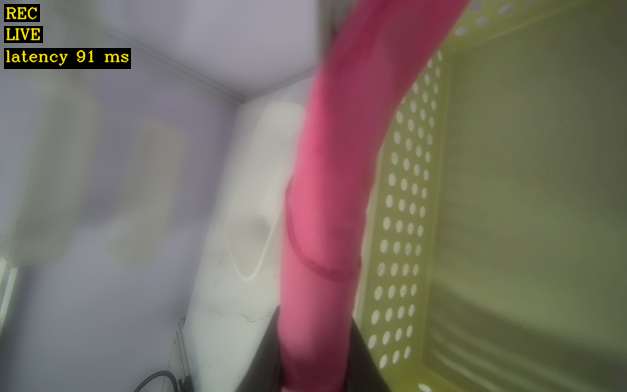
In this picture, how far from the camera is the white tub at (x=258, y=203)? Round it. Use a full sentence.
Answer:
The distance from the camera to the white tub at (x=258, y=203) is 43 cm.
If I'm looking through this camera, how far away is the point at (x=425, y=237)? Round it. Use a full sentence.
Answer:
The camera depth at the point at (x=425, y=237) is 18 cm.
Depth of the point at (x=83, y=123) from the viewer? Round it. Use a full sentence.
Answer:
The z-distance from the camera to the point at (x=83, y=123) is 45 cm.
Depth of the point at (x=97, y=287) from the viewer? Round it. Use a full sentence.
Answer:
The camera is separated from the point at (x=97, y=287) by 61 cm.
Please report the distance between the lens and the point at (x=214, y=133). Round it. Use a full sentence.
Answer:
Seen from the camera, the point at (x=214, y=133) lies at a depth of 72 cm.
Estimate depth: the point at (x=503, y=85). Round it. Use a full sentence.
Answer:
The camera depth at the point at (x=503, y=85) is 17 cm.
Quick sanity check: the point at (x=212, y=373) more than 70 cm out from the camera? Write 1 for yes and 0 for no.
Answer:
0
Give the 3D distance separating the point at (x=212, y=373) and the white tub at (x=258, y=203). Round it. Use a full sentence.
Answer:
The straight-line distance between the point at (x=212, y=373) and the white tub at (x=258, y=203) is 37 cm.
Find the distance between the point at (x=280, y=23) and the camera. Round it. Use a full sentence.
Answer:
The point at (x=280, y=23) lies at roughly 34 cm from the camera.
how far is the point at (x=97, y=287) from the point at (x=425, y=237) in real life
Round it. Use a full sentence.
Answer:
The point at (x=425, y=237) and the point at (x=97, y=287) are 83 cm apart.
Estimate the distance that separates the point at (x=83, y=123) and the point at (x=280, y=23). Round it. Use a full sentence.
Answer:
Taking depth into account, the point at (x=83, y=123) and the point at (x=280, y=23) are 45 cm apart.
